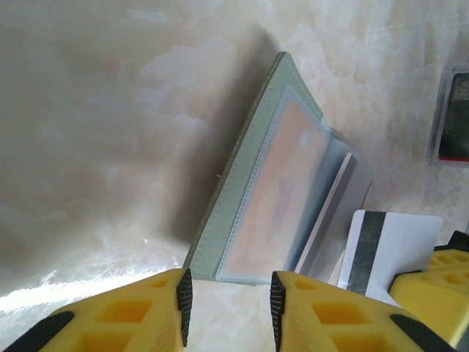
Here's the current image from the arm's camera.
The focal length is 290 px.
<question>teleop check: sideways distance from claw to the small sage-green folding wallet at 272,188? Use a full sentence.</question>
<answer>Relative to the jaws, the side-to-side position of the small sage-green folding wallet at 272,188 is 0.020 m right.</answer>
<question>remaining fingertip advance to the small sage-green folding wallet at 272,188? Use a full sentence.</question>
<answer>To be level with the small sage-green folding wallet at 272,188, the gripper must still advance 0.054 m.</answer>
